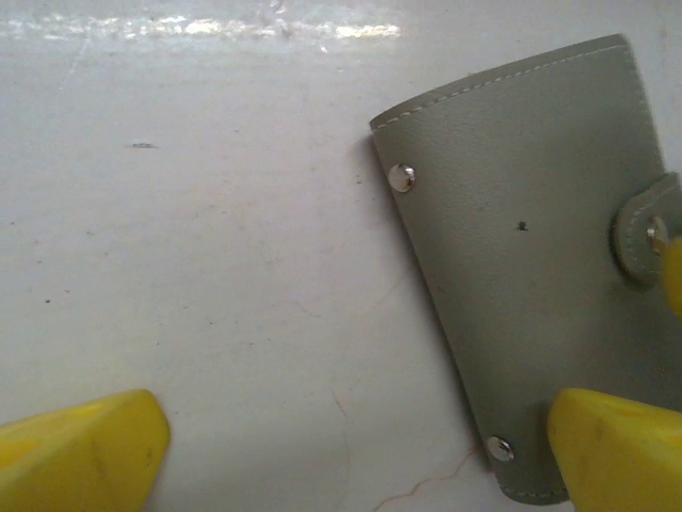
> what is distance of the spot at (648, 42) to the camera
139mm.
> Less than 200mm between the lens and the spot at (212, 121)?
Yes.
> The spot at (640, 251) is how far from the camera?
100mm.
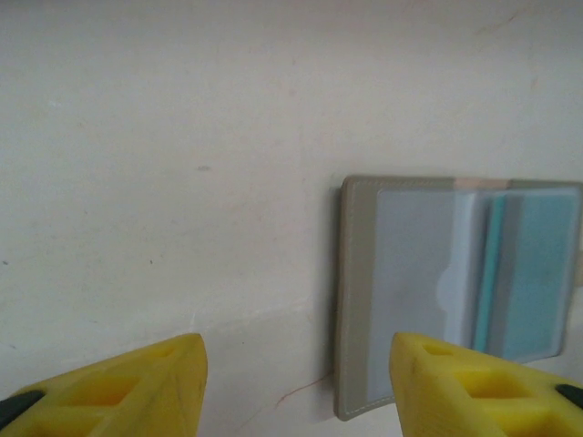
> what is distance of the spot at (275, 121) to the camera
137mm.
> Less than 400mm between the lens and the spot at (382, 108)?
Yes.
> The spot at (178, 193) is how far from the camera?
129mm.
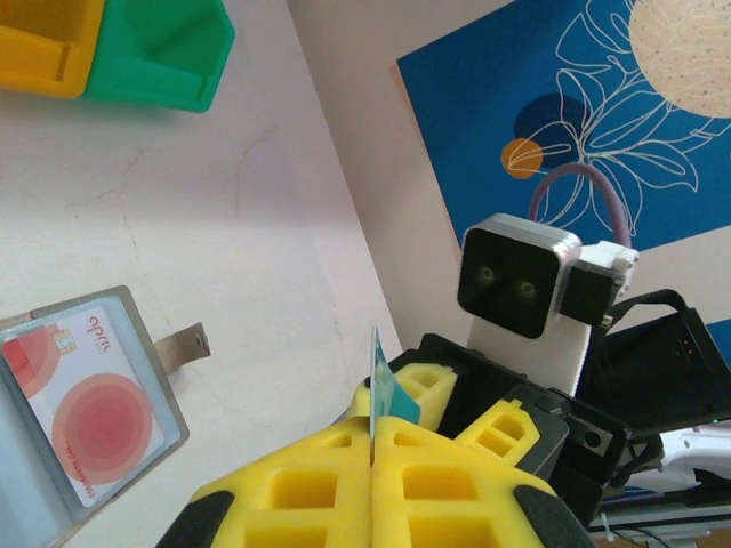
> what is distance of the spot at (10, 206) to the camera
228mm.
> Less than 320mm between the lens and the spot at (705, 164)?
No.
> The spot at (126, 225) is how far from the camera?
292mm.
